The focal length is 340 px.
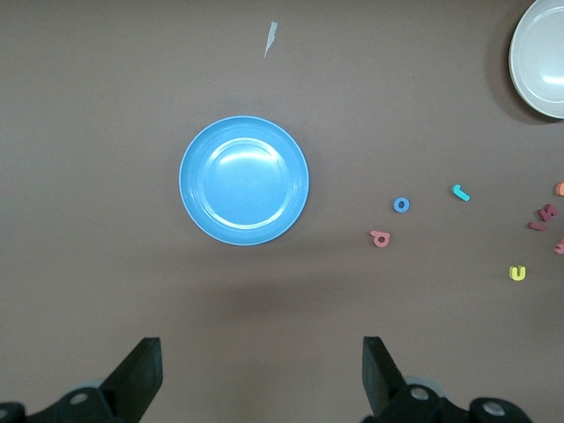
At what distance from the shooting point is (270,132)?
1.716ft

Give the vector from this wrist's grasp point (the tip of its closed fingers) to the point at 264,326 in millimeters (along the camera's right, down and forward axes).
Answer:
(-23, 125, 411)

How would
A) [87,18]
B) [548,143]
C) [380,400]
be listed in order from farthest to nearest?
[548,143] → [87,18] → [380,400]

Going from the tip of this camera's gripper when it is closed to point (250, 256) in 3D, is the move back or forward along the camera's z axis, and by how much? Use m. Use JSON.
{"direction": "forward", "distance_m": 0.396}

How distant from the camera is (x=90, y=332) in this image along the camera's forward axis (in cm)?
56.5

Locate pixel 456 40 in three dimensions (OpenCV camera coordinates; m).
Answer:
(0.270, -0.275, 0.532)

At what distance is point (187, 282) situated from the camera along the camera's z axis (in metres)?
0.561

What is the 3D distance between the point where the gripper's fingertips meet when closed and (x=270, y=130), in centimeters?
40.4

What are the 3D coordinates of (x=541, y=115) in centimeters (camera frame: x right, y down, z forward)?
(41.9, -16.2, 55.2)

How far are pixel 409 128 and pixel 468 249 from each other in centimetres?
22.8

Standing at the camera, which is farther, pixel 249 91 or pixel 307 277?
pixel 307 277

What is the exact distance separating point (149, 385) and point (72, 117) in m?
0.521

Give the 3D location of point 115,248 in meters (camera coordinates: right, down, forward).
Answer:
(-0.275, 0.054, 0.550)

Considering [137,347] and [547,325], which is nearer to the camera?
[137,347]

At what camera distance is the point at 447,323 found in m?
0.587

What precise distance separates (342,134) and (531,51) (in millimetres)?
322

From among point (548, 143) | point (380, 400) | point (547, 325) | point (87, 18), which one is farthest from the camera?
point (547, 325)

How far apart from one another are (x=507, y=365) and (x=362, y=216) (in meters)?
0.379

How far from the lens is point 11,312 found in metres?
0.555

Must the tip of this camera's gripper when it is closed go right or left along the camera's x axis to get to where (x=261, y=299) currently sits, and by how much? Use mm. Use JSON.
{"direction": "left", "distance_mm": 29}

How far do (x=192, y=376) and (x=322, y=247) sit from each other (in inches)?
12.35

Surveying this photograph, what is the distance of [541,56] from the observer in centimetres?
53.3

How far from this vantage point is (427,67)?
53.5cm

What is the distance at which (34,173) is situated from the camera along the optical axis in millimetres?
530

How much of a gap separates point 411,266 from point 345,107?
0.284 meters

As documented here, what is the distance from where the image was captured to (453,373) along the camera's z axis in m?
0.599
